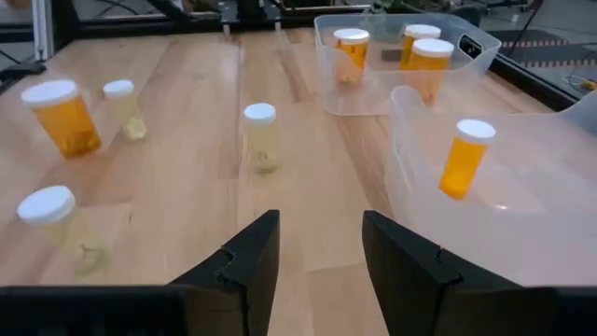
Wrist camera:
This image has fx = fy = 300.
Question: Would a person facing the camera need to reach to their left to get the white cap near (x=48, y=204)?
A) yes
B) no
Answer: B

Question: Flicking between left and right images of a stereo camera here, which would appear to jump less: the white cap near (x=48, y=204) or the small pale bottle near (x=118, y=89)?
A) the small pale bottle
B) the white cap
Answer: A

Question: If both were identical tools, which would look smaller to this wrist camera, the white cap near (x=48, y=204) or the small pale bottle near (x=118, y=89)?
A) the small pale bottle
B) the white cap
Answer: A

